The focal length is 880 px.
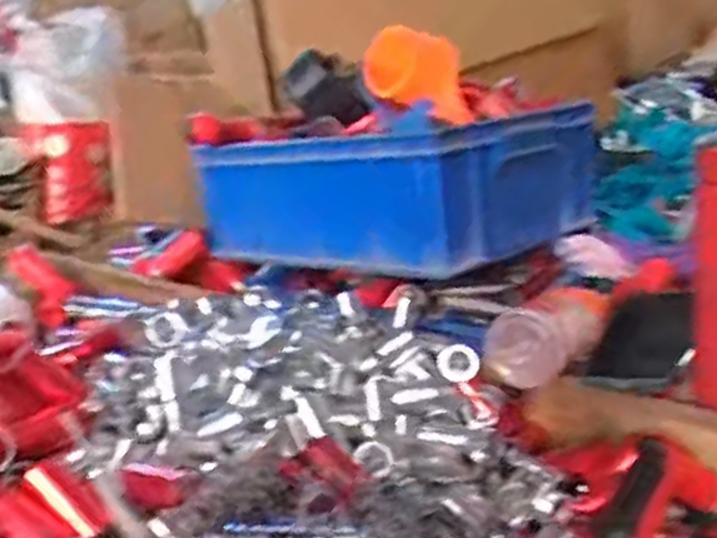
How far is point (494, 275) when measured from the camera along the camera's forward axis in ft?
3.22

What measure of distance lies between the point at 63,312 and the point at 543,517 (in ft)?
2.30

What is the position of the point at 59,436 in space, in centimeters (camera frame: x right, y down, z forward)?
(-22.2, 12.4, 63.9)

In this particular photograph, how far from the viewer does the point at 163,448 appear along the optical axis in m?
0.64

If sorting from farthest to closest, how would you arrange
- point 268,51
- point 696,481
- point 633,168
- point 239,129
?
1. point 633,168
2. point 268,51
3. point 239,129
4. point 696,481

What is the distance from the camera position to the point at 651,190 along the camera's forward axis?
1.37m

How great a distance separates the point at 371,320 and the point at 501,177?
22.3 centimetres

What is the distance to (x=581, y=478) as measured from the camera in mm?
753

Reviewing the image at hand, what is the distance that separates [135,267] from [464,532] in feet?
2.22

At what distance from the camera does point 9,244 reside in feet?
8.23

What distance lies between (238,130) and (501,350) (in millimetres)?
473

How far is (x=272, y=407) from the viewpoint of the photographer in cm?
71.4

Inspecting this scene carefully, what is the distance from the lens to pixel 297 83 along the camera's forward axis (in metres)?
0.98

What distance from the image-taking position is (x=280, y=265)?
1069 mm

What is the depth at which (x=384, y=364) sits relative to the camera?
2.652ft

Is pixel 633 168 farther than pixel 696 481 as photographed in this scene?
Yes

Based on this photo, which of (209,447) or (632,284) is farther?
(632,284)

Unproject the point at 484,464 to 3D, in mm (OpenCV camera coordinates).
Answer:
(105, 164, 738)

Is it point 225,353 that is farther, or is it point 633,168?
point 633,168

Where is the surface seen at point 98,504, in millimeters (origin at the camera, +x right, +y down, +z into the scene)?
(-178, 161, 589)

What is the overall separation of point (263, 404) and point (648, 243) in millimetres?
586

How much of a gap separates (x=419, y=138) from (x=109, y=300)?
0.51 m

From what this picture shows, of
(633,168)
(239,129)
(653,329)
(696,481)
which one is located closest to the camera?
(696,481)
